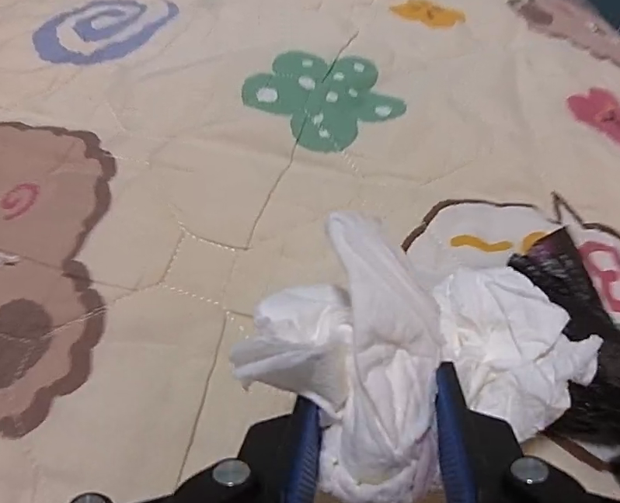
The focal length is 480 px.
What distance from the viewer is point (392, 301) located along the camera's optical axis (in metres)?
0.104

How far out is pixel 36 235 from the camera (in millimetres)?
196

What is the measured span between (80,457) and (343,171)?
0.575 feet

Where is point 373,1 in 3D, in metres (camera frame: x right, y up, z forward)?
(0.048, 0.212, 0.364)

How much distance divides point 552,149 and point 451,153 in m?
0.075

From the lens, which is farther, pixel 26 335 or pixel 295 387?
pixel 26 335

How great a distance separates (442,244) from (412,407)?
0.411 feet

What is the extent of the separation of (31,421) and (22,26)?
1.092ft

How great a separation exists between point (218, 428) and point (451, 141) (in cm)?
19.8

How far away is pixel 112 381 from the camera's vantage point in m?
0.160

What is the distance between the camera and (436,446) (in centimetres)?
10.2

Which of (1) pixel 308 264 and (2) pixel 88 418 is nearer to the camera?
(2) pixel 88 418

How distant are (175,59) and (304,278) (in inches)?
7.35

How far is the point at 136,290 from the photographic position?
0.184 meters

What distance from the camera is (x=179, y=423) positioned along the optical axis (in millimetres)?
154

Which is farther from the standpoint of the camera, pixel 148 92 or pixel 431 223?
pixel 148 92

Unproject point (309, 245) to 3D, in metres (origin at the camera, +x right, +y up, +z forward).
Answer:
(0.000, 0.002, 0.206)

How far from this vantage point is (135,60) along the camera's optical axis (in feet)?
0.937

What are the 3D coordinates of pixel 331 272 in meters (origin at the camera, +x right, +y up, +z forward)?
(0.009, -0.009, 0.199)

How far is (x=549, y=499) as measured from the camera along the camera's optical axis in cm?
6.3

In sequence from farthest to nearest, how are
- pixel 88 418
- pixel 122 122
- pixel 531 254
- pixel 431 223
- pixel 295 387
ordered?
pixel 122 122 → pixel 431 223 → pixel 531 254 → pixel 88 418 → pixel 295 387

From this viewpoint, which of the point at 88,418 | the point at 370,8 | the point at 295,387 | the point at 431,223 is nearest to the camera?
the point at 295,387

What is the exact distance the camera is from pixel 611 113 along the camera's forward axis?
0.304 metres
